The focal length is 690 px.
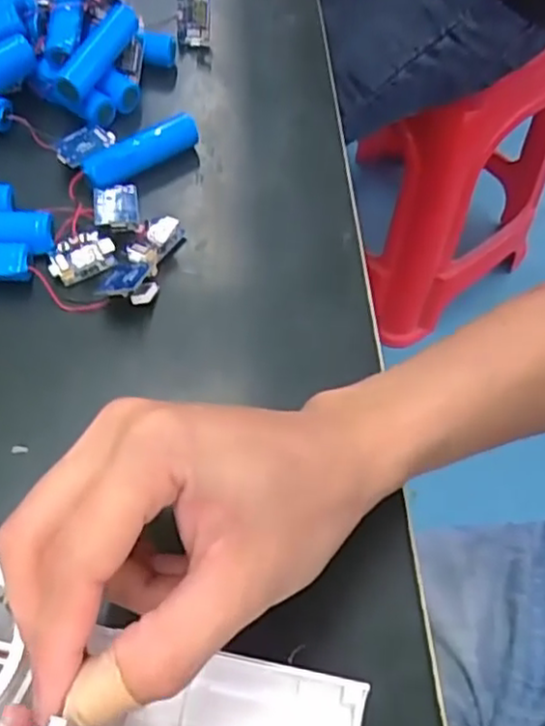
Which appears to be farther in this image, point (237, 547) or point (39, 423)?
point (39, 423)

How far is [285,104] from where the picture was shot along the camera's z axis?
41.3 centimetres

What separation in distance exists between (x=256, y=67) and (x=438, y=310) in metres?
0.810

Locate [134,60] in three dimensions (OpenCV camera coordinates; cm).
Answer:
(-8.2, -17.9, 40.7)

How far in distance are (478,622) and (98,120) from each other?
1.145 feet

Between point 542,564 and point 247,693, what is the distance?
0.868 feet

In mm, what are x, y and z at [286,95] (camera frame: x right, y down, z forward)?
(7, -160, 418)

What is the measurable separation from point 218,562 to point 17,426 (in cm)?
14.3

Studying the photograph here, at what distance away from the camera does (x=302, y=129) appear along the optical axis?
1.324 feet

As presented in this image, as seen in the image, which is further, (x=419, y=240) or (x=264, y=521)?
(x=419, y=240)

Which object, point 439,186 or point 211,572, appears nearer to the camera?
point 211,572

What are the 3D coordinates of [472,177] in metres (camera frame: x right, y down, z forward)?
(0.274, -0.258, 0.994)

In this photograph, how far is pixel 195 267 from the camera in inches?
13.73

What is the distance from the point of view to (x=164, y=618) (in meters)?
0.181

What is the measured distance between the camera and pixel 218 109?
40.2 cm

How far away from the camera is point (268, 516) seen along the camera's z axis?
20.1 cm

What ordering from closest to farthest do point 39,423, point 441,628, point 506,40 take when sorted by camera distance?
point 39,423, point 441,628, point 506,40

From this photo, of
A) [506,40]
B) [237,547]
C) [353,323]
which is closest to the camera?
[237,547]

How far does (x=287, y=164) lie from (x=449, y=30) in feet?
1.582

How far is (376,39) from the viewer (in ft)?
2.458

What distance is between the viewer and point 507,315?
315mm

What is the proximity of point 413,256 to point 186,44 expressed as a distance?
2.258 ft

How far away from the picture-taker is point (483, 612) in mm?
392
